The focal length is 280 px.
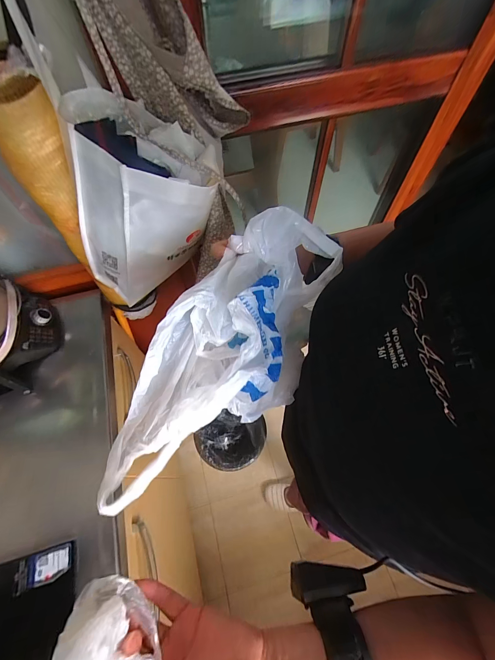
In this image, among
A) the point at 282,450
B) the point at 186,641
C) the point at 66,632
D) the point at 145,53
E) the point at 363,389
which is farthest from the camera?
the point at 282,450

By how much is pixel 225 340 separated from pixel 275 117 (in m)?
0.565

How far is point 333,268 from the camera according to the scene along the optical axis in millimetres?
325

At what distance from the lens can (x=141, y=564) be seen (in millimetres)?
561

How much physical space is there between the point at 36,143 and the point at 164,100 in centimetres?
18.1

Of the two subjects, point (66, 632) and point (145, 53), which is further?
point (145, 53)

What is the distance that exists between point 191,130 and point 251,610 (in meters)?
1.471

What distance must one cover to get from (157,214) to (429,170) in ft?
3.132

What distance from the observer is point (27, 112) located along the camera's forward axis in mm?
356

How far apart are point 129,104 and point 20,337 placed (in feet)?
1.648

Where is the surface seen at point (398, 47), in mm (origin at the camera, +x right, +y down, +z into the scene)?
(382, -714, 718)

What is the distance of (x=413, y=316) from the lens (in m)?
0.215

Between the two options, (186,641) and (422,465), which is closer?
(186,641)

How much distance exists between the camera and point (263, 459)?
1.283 metres

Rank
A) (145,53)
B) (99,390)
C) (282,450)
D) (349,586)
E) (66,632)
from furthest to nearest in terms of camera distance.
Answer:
(282,450), (99,390), (145,53), (349,586), (66,632)

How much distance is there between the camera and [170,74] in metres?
0.361

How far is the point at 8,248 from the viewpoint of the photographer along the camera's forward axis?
24.69 inches

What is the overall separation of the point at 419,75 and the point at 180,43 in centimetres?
59.2

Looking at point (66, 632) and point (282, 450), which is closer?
point (66, 632)

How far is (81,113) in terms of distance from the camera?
16.05 inches

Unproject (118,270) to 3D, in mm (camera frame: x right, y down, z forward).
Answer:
(-223, -104, 492)

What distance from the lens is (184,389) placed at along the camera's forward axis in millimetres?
327

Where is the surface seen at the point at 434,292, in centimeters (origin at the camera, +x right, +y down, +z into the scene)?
(33.8, -6.8, 51.4)
